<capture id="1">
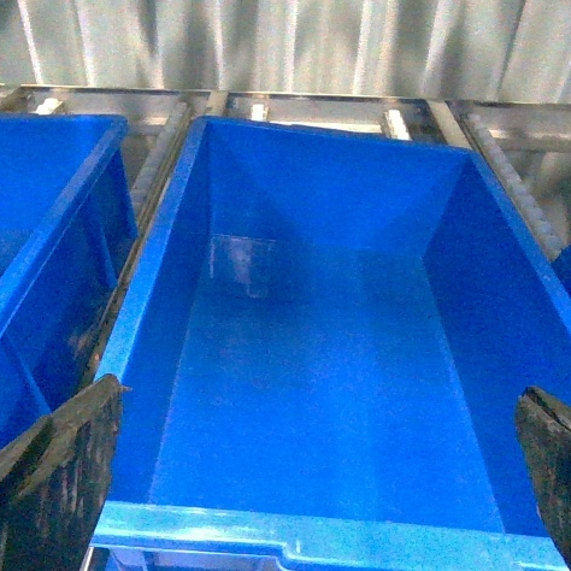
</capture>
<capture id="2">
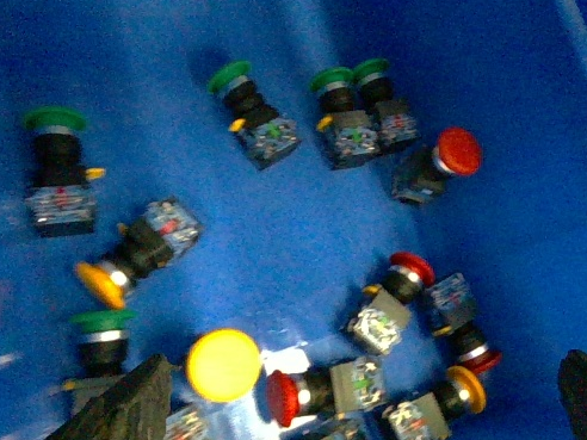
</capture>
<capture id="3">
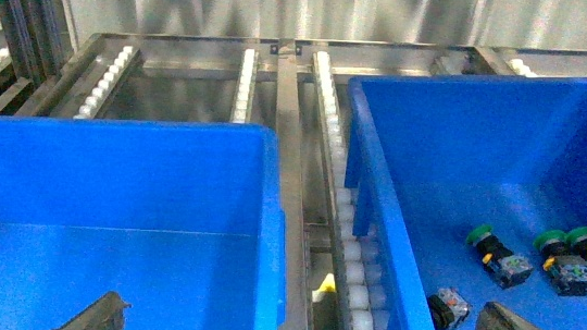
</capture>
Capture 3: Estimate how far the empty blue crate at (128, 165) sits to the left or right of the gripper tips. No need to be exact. It comes to 155 millimetres to the left.
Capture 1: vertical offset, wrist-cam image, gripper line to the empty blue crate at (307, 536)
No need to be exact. Just 138 millimetres down.
